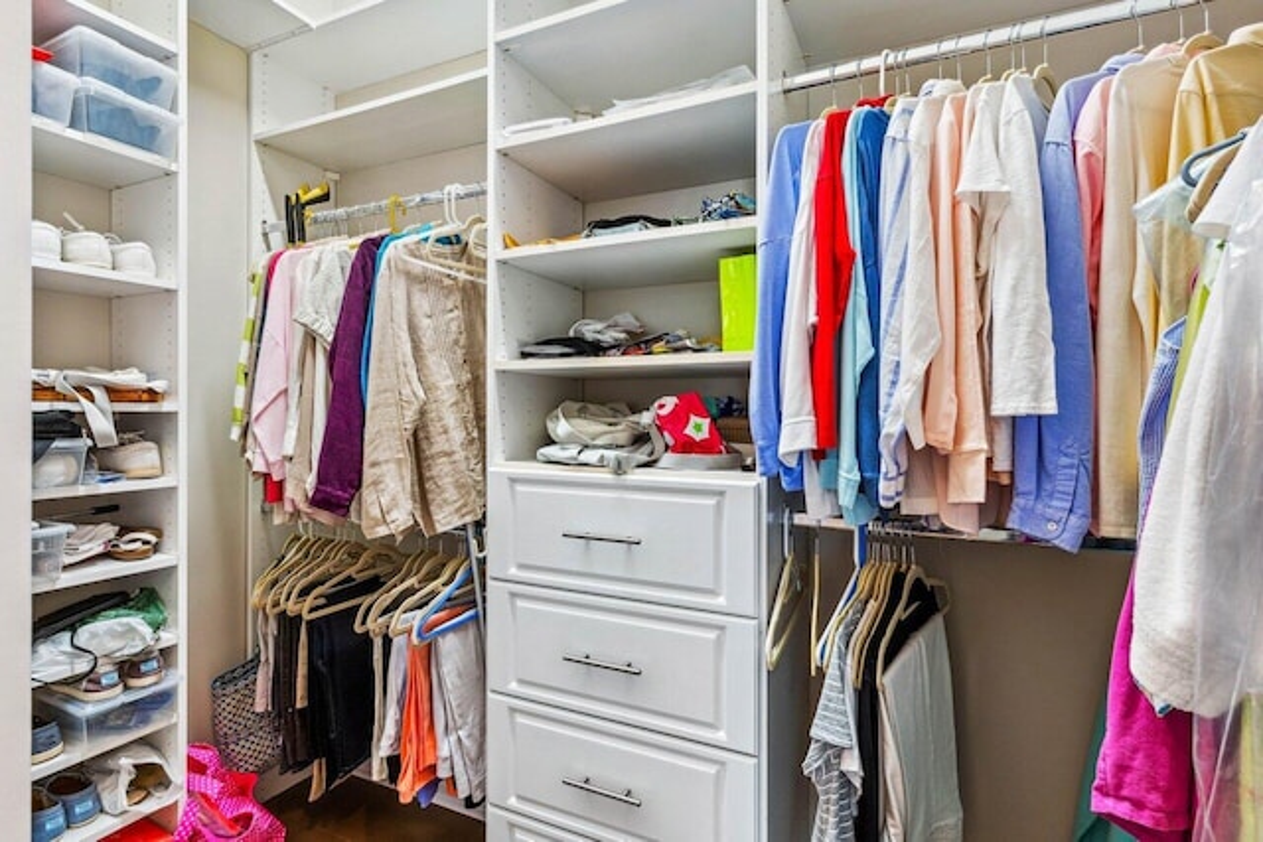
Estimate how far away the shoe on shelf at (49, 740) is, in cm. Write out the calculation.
Opposite edges: (37, 716), (37, 764)
Real size ≈ 10.3 cm
Size in pixels = 764 − 716 = 48 px
Focal length ≈ 660 px
Distance from the camera = focal length × real size ÷ size in pixels = 660 × 10.3 ÷ 48 = 141.6 cm
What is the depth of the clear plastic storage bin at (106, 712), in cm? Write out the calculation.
Opposite edges: (36, 709), (177, 689)
Real size ≈ 33.0 cm
Size in pixels = √((177 − 36)² + (709 − 689)²) = 142 px
Distance from the camera = focal length × real size ÷ size in pixels = 660 × 33.0 ÷ 142 = 153.4 cm
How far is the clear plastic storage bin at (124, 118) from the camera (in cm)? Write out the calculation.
Opposite edges: (74, 99), (177, 132)
Real size ≈ 25.2 cm
Size in pixels = √((177 − 74)² + (132 − 99)²) = 108 px
Distance from the camera = focal length × real size ÷ size in pixels = 660 × 25.2 ÷ 108 = 154.0 cm
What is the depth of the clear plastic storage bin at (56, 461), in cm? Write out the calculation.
Opposite edges: (32, 463), (86, 463)
Real size ≈ 11.3 cm
Size in pixels = 86 − 32 = 54 px
Distance from the camera = focal length × real size ÷ size in pixels = 660 × 11.3 ÷ 54 = 138.1 cm
